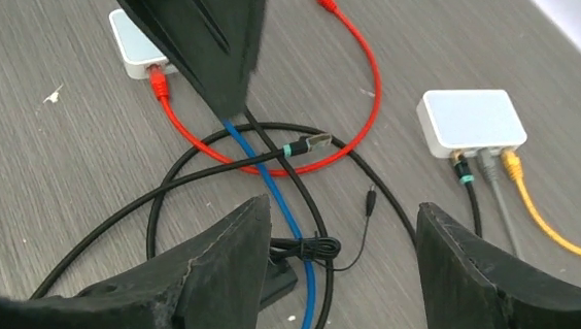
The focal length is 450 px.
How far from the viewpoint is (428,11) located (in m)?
0.54

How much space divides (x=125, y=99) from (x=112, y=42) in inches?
2.71

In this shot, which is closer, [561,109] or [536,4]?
[561,109]

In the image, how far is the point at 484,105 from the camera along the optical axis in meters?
0.45

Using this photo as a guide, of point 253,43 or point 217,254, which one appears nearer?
point 217,254

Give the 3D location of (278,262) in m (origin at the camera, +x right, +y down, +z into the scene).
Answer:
(-0.007, 0.071, 0.327)

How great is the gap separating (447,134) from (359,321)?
0.20 meters

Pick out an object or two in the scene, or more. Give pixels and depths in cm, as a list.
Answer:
- free plug (317, 142): 40.0 cm
- white switch (470, 119): 43.5 cm

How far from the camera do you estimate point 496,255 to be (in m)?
0.09

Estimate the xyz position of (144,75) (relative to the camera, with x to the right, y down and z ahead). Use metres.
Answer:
(-0.132, -0.082, 0.429)

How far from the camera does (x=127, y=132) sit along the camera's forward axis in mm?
404

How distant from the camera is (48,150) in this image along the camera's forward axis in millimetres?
387

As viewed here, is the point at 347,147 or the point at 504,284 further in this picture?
the point at 347,147

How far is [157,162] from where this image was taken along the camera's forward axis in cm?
39.4

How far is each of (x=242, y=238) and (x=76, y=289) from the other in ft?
0.89

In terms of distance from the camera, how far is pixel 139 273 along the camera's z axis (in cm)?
8.9

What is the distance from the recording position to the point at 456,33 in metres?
0.53

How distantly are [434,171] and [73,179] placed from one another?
1.040 feet
